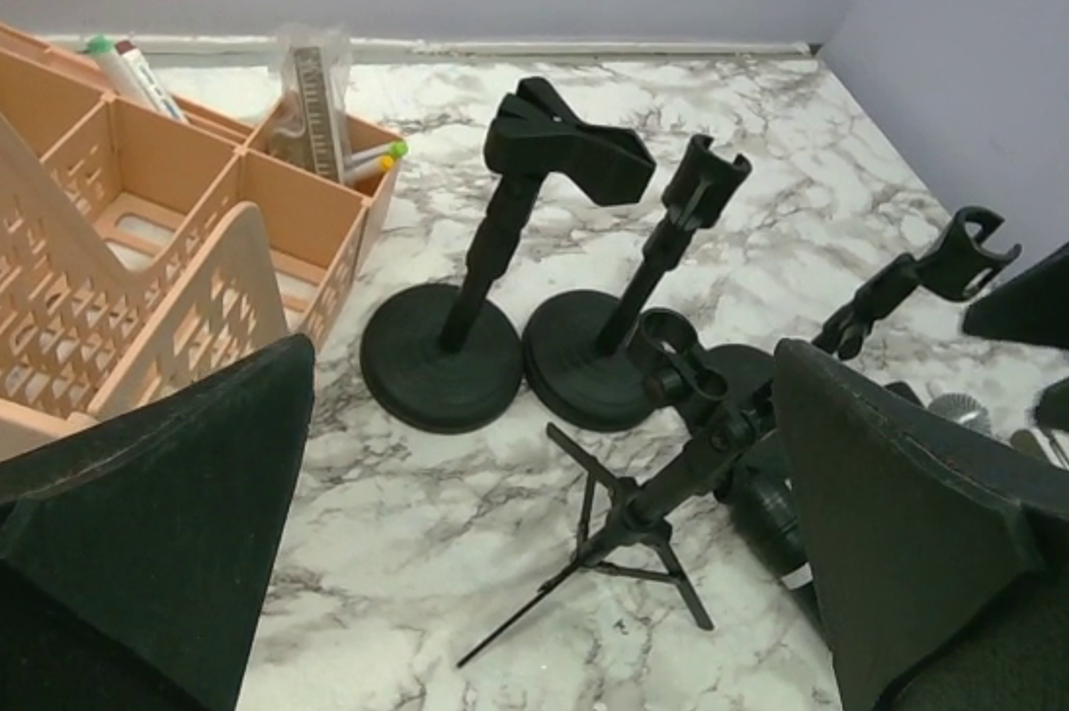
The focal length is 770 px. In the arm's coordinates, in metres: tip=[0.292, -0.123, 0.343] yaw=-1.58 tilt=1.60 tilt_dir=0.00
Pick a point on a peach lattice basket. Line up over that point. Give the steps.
Peach lattice basket: at (229, 250)
Going straight down, the gripper lands at: (331, 706)
Gap right in the picture ≈ -0.074 m
Gap up in the picture ≈ 0.062 m
Picture right, in the arm's axes = (cos(yaw), sin(yaw)) = (cos(-1.58), sin(-1.58)) = (-0.009, -1.000)
Picture up, in the arm's axes = (-sin(yaw), cos(yaw)) = (1.000, -0.009)
Move = gap right × picture right + gap up × picture up = -0.074 × (-0.009, -1.000) + 0.062 × (1.000, -0.009) = (0.063, 0.073) m
Goal = tip + move = (0.292, -0.123) + (0.063, 0.073) = (0.355, -0.050) m
Length of the move = √(0.063² + 0.073²) = 0.096 m
Lined up already (within 0.02 m)? 0.096 ≥ 0.02, so no
